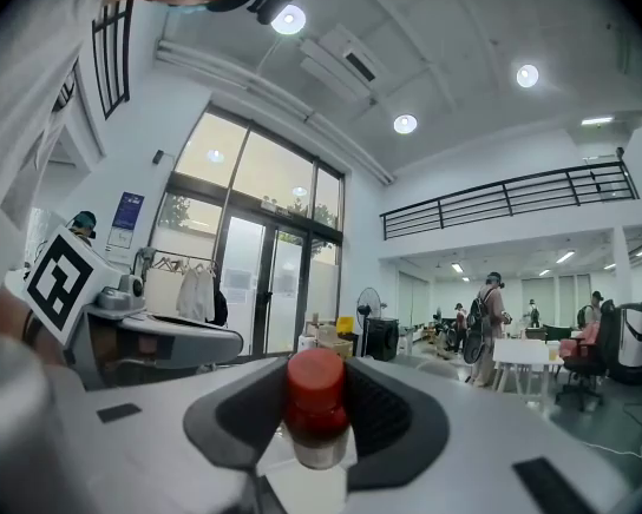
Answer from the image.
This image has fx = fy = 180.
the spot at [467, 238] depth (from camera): 3.1 m
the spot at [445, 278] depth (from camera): 6.3 m
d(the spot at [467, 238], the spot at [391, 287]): 2.4 m
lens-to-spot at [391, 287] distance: 4.9 m
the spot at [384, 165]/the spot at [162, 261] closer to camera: The spot at [162, 261]
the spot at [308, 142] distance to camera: 3.6 m
